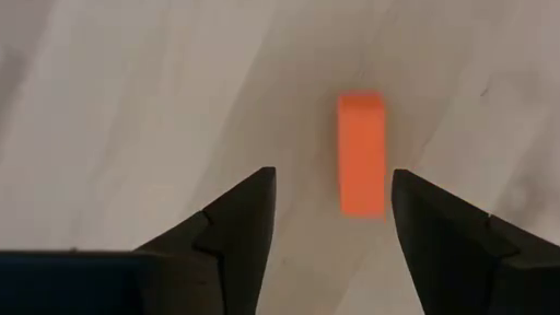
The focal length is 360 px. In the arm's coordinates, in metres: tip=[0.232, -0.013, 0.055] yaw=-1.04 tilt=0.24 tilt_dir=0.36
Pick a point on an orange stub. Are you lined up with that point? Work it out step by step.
Orange stub: pixel (362, 150)
Where the gripper would land: (315, 146)
Offset right in the picture ≈ 0.022 m
Offset up in the picture ≈ 0.000 m
Picture right, in the arm's axes = (cos(yaw), sin(yaw)) = (cos(-1.04), sin(-1.04)) = (0.506, -0.862)
Picture up, in the arm's axes = (-sin(yaw), cos(yaw)) = (0.862, 0.506)
Move = offset right × picture right + offset up × picture up = 0.022 × (0.506, -0.862) + 0.000 × (0.862, 0.506) = (0.011, -0.019) m
New position = tip + move = (0.232, -0.013) + (0.011, -0.019) = (0.243, -0.032) m
Length of the move = √(0.011² + (-0.019)²) = 0.022 m
Lined up (within 0.02 m)? 0.022 ≥ 0.02, so no
